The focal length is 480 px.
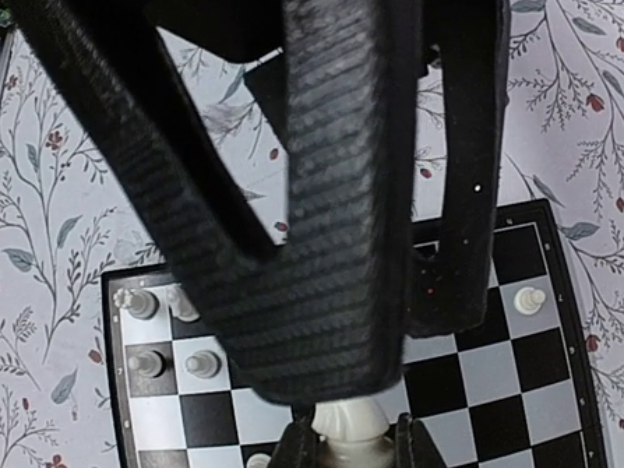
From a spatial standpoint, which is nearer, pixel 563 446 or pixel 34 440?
pixel 563 446

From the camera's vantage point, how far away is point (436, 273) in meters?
0.09

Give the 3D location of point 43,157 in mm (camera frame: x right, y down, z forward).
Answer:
(-207, -55, 324)

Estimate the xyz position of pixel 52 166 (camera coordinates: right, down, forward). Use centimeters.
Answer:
(-19.7, -4.7, 32.1)

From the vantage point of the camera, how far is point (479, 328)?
0.25 meters

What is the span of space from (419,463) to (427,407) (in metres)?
0.18

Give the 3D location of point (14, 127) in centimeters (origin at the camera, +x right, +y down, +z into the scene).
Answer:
(-24.8, -8.2, 33.6)

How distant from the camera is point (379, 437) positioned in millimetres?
87

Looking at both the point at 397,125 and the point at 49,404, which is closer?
the point at 397,125

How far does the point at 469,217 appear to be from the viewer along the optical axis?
0.09m

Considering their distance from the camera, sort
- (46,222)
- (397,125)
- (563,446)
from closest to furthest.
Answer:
(397,125)
(563,446)
(46,222)

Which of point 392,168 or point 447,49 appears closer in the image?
point 392,168

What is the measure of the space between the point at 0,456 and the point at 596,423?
389 millimetres

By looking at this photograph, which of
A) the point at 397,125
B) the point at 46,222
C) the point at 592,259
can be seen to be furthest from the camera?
the point at 46,222

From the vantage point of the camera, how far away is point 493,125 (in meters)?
0.08

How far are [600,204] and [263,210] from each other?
223mm

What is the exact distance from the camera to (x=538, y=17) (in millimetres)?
320

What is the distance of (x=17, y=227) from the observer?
0.31m

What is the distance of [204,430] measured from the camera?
24.8 centimetres

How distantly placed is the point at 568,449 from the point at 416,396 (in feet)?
0.32

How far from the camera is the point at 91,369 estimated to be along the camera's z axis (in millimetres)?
279

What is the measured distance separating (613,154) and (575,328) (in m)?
0.13

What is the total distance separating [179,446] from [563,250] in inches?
10.18
